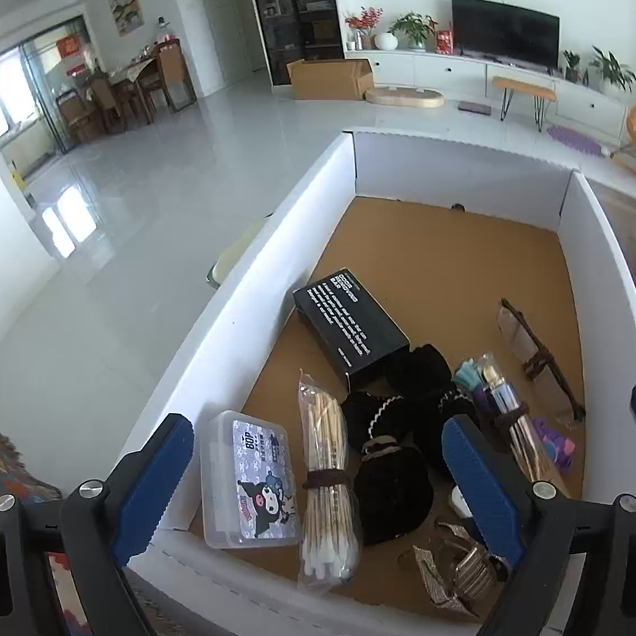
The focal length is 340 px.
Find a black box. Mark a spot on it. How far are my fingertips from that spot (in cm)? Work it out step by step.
Where the fingertips would meet: pixel (314, 413), depth ≈ 13.1 cm
Black box: pixel (355, 332), depth ≈ 24.7 cm
Forward = object depth - fingertip depth = 24.7 - 13.1 = 11.6 cm
Right of the fingertips ≈ 3.0 cm
Down from the fingertips ≈ -2.9 cm
Total distance = √(forward² + right² + down²) = √(11.6² + 3.0² + (-2.9)²) = 12.3 cm
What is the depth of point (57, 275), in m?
1.58
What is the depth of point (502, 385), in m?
0.20
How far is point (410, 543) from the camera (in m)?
0.20
